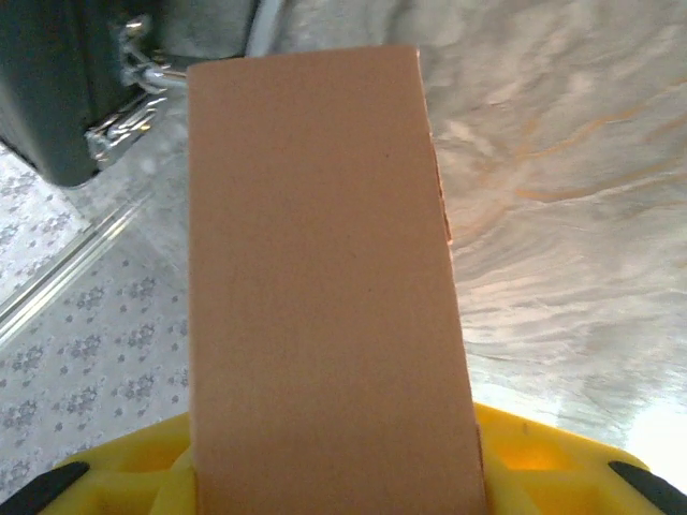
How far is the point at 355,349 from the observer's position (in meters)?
0.062

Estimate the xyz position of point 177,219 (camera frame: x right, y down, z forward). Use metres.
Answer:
(-0.151, -0.035, 0.377)

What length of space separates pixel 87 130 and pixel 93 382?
0.660 metres

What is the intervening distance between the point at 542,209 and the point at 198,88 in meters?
0.109

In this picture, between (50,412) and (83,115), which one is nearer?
(83,115)

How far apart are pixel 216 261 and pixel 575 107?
3.68 inches

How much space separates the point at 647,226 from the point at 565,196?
0.023 m

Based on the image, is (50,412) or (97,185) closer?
(97,185)

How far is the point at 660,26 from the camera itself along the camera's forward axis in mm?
81

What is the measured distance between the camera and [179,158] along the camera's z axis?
0.267 meters

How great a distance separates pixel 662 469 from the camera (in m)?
0.224

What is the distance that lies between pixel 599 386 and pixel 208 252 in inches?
7.94

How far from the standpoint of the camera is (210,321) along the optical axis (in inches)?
2.48

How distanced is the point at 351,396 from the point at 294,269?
20mm

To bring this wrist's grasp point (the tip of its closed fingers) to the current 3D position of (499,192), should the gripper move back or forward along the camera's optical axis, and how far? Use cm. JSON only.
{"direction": "forward", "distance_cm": 4.5}

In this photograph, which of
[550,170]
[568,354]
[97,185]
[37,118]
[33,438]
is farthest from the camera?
[33,438]

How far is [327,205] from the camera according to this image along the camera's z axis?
0.214ft

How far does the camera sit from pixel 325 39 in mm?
129

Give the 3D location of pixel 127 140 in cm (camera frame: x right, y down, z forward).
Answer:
(-9.7, -5.3, 18.6)

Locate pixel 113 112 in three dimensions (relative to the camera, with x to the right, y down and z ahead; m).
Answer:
(-0.093, -0.058, 0.166)

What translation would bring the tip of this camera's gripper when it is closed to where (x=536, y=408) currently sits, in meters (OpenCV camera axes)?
(0.116, 0.057, 0.162)

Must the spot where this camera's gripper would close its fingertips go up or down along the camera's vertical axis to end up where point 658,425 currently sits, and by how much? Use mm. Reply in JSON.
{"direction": "down", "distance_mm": 42}

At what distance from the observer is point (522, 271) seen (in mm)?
163

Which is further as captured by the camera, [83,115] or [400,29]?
[83,115]

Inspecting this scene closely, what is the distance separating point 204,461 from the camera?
0.194ft

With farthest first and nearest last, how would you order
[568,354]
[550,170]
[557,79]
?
[568,354]
[550,170]
[557,79]

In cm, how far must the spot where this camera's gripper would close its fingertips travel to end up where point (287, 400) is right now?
3.7
